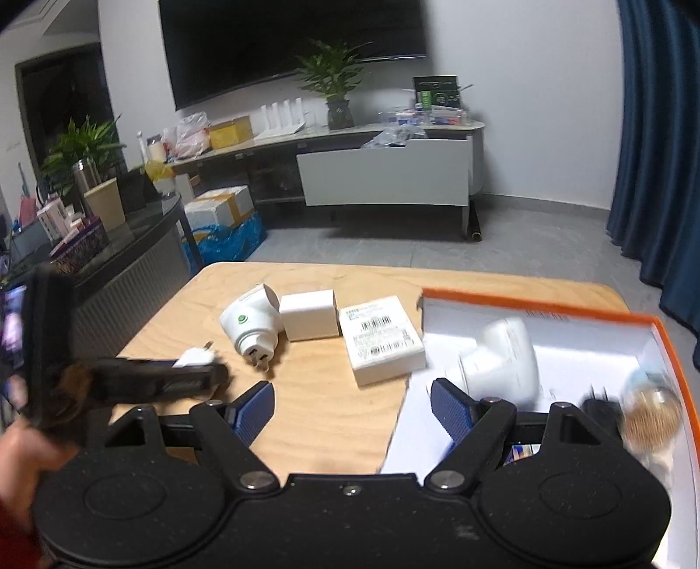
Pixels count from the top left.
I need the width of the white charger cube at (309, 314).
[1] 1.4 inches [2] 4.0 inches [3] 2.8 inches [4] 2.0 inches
4
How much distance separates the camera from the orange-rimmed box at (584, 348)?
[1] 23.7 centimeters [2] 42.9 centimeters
1
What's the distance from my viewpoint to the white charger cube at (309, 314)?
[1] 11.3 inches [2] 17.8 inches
1
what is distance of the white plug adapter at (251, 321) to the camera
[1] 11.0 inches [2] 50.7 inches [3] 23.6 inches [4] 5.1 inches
1
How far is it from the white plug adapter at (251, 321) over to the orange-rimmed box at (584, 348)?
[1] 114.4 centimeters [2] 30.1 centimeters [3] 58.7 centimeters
2
